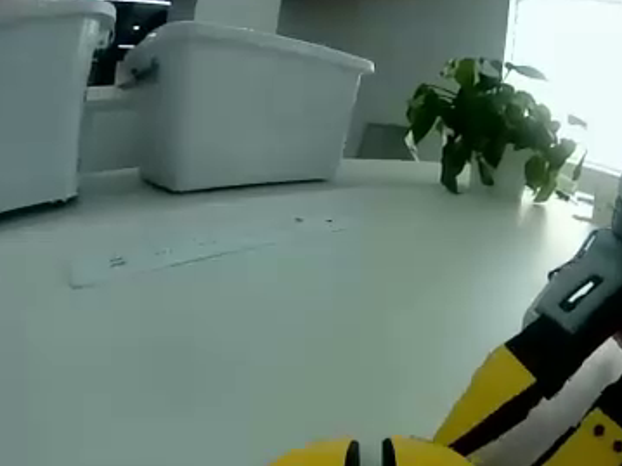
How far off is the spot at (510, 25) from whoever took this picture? It's roughly 191.0 centimeters from the lens.
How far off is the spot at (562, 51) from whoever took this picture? It's roughly 169.7 centimeters from the lens.
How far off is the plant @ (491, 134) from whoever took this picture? It's roughly 67.9 centimeters from the lens.
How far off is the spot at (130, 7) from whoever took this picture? It's roughly 381.9 centimeters from the lens.
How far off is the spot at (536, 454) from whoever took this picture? It's roughly 10.4 centimeters from the lens.
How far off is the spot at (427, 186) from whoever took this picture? It's roughly 76.5 centimeters from the lens.
